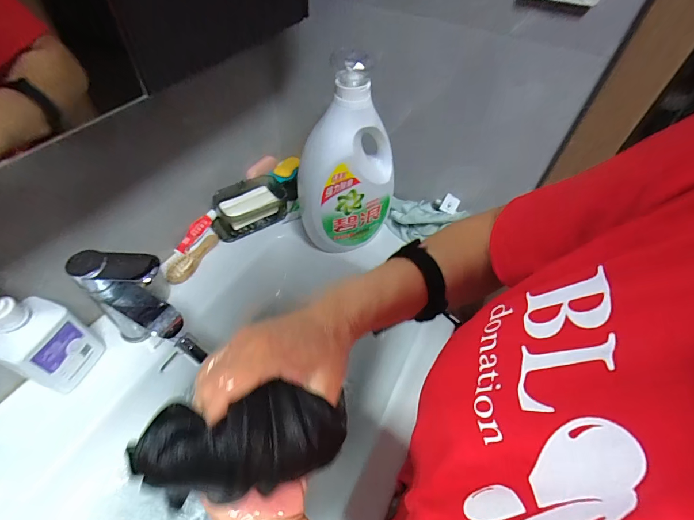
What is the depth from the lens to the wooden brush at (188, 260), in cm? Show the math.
Edge pixels: (164, 277), (218, 241)
Real span parallel to the image plane: about 12.0 cm
Span in pixels = sqrt((218 - 164)^2 + (277 - 241)^2) = 65 px
Focal length: about 350 px
Depth = focal length * real span / span in pixels = 350 * 12.0 / 65 = 64.6 cm
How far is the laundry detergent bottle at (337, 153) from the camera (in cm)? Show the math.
Edge pixels: (346, 55), (346, 251)
Real span parallel to the image plane: about 33.0 cm
Span in pixels = 251 - 55 = 196 px
Depth = focal length * real span / span in pixels = 350 * 33.0 / 196 = 58.9 cm
